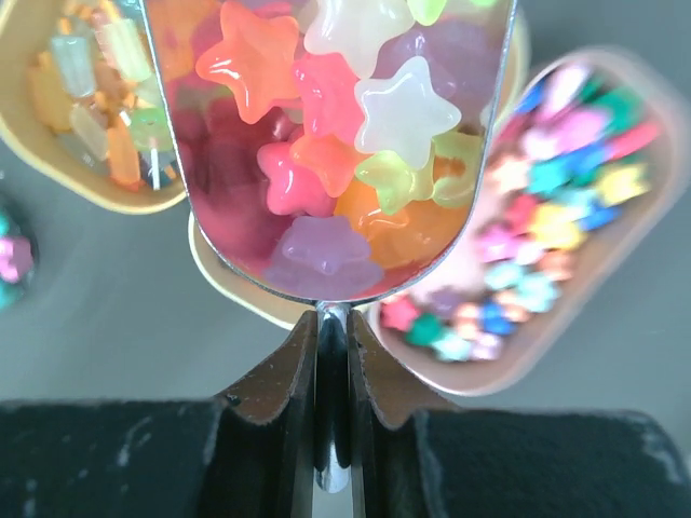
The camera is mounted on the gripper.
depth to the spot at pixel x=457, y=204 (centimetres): 11
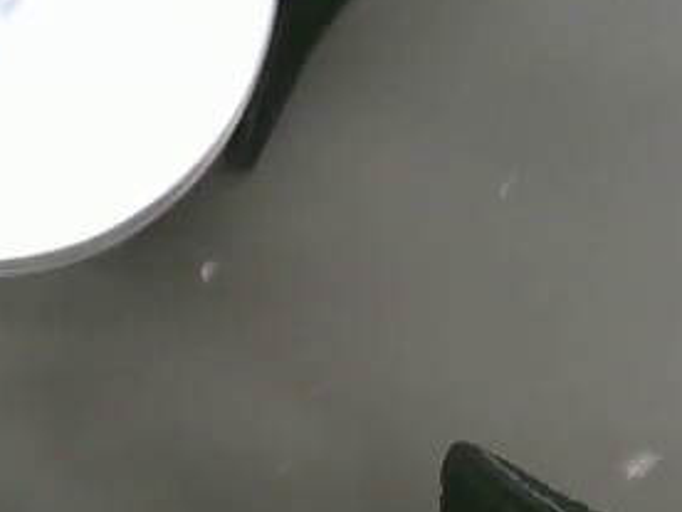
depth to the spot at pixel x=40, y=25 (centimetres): 13
